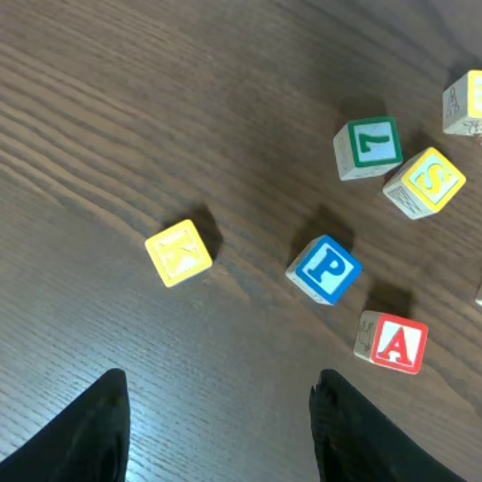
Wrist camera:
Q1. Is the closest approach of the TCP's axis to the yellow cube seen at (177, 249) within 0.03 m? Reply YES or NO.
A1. NO.

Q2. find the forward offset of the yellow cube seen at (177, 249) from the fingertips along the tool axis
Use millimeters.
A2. 151 mm.

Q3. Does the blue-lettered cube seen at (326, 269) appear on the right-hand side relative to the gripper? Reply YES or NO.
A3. YES.

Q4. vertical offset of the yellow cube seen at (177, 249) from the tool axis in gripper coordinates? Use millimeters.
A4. Down by 42 mm.

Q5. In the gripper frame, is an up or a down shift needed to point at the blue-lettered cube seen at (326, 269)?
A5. Down.

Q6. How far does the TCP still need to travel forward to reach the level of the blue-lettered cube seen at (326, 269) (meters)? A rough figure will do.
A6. 0.15 m.

